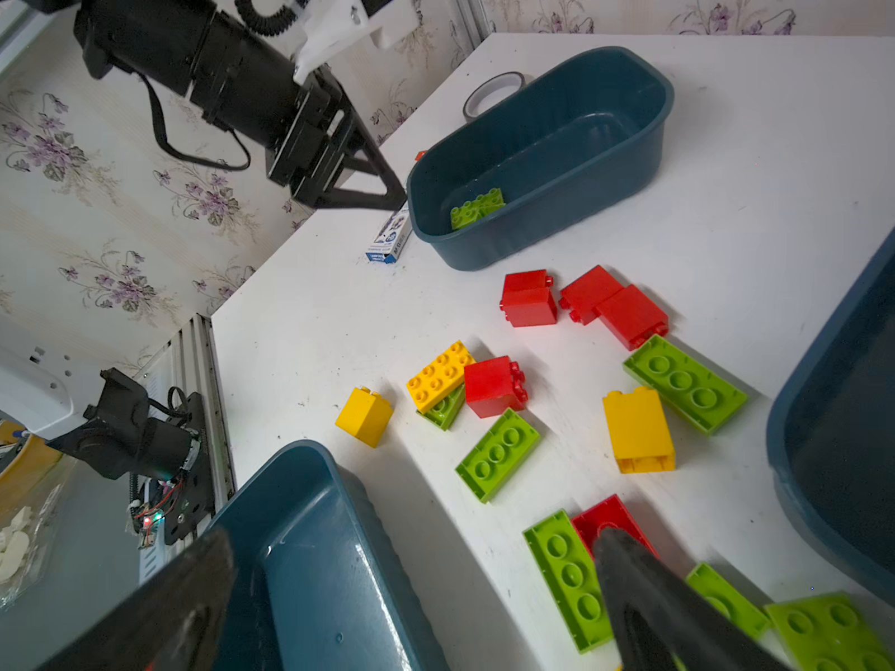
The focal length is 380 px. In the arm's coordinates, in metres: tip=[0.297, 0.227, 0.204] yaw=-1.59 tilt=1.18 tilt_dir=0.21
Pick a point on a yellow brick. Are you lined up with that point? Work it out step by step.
Yellow brick: at (367, 411)
Going straight down, the gripper lands at: (563, 599)
Error right in the image ~ -0.135 m
Error up in the image ~ 0.140 m
Image right, in the arm's axes = (cos(yaw), sin(yaw)) = (cos(-1.59), sin(-1.59)) = (-0.019, -1.000)
Image up, in the arm's axes = (-sin(yaw), cos(yaw)) = (1.000, -0.019)
Move = error right * image right + error up * image up = -0.135 * (-0.019, -1.000) + 0.140 * (1.000, -0.019) = (0.143, 0.132) m
Goal = tip + move = (0.297, 0.227) + (0.143, 0.132) = (0.440, 0.359) m
Distance to move = sqrt(0.143**2 + 0.132**2) = 0.195 m
Lined up (within 0.02 m)? 0.195 >= 0.02, so no
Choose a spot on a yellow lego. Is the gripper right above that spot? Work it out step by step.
Yellow lego: at (643, 448)
Going straight down, the gripper lands at: (563, 599)
Error right in the image ~ 0.070 m
Error up in the image ~ 0.065 m
Image right, in the arm's axes = (cos(yaw), sin(yaw)) = (cos(-1.59), sin(-1.59)) = (-0.019, -1.000)
Image up, in the arm's axes = (-sin(yaw), cos(yaw)) = (1.000, -0.019)
Move = error right * image right + error up * image up = 0.070 * (-0.019, -1.000) + 0.065 * (1.000, -0.019) = (0.064, -0.071) m
Goal = tip + move = (0.297, 0.227) + (0.064, -0.071) = (0.361, 0.156) m
Distance to move = sqrt(0.064**2 + (-0.071)**2) = 0.096 m
Lined up (within 0.02 m)? 0.096 >= 0.02, so no
